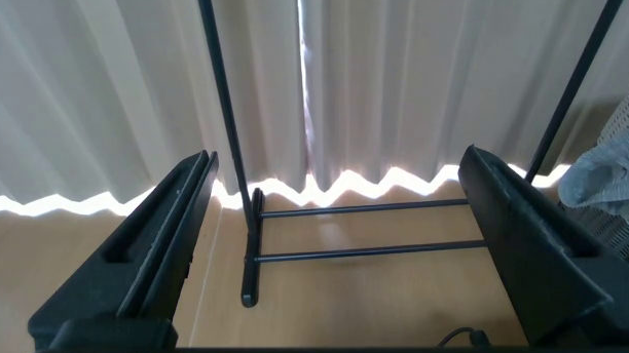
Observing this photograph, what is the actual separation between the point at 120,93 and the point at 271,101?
41.7cm

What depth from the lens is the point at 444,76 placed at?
2.873 feet

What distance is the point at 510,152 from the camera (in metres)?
1.072

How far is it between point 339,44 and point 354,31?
1.81 inches

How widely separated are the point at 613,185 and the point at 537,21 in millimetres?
458

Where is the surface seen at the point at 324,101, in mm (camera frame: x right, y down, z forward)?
(25, -206, 909)

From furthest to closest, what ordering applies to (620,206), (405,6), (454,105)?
1. (454,105)
2. (405,6)
3. (620,206)

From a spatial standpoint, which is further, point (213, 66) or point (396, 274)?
point (396, 274)

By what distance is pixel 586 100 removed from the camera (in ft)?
3.046

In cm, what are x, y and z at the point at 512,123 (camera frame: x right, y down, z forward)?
(58.9, -15.8, 99.6)

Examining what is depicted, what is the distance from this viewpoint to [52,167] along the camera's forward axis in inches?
41.46

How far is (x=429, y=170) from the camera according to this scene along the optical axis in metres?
1.082

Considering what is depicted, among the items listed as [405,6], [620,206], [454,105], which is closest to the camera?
[620,206]

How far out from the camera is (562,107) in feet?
2.435

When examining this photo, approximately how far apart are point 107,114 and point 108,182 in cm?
25.5

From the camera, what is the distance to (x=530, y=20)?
800 mm

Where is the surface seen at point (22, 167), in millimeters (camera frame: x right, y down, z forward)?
(-931, -27, 1050)

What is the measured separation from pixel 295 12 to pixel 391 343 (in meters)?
0.787

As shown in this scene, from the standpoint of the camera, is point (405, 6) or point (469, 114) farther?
point (469, 114)

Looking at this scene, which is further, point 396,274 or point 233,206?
point 233,206

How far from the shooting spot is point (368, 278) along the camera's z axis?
0.902 metres

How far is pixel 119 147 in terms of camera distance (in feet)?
3.357
